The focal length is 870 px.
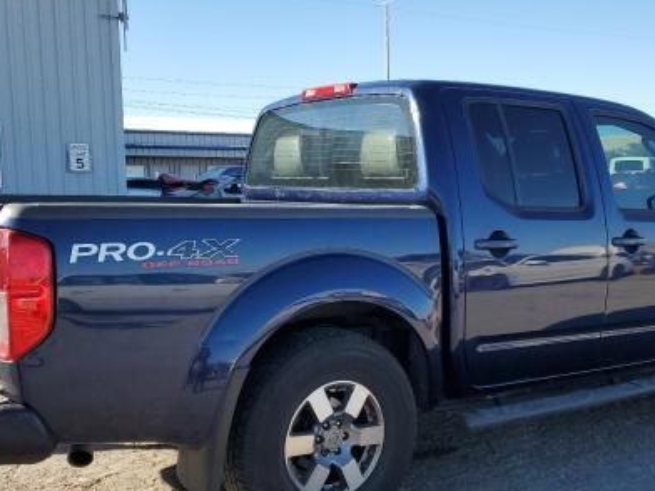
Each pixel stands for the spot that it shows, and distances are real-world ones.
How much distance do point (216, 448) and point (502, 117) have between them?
2203 mm

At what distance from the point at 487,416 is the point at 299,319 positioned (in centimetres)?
108

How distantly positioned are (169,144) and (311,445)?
49.0 meters

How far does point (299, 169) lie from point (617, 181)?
1.75 meters

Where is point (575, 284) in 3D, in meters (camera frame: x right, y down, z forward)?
(1.26, 0.20, 4.35)

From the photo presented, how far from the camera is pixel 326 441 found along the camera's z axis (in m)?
3.57

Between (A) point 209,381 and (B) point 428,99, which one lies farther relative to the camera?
(B) point 428,99

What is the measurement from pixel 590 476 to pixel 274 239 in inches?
84.5

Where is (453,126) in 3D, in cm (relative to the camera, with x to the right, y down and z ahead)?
(60, -56, 413)

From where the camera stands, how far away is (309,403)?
3.49 metres

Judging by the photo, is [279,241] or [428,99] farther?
[428,99]

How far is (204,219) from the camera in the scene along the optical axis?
10.6 ft

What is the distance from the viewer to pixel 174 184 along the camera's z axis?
20363 mm

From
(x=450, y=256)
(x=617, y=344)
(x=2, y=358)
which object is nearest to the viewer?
(x=2, y=358)

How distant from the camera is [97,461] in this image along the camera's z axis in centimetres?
459

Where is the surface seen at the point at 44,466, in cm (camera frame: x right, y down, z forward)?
(-147, 115, 449)

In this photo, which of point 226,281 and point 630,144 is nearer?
point 226,281

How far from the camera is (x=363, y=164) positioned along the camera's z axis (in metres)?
4.40

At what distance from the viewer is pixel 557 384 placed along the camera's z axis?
454cm

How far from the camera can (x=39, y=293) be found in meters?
2.94

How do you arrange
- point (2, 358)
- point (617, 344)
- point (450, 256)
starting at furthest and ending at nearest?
point (617, 344)
point (450, 256)
point (2, 358)

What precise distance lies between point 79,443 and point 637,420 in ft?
11.5

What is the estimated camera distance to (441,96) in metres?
4.17
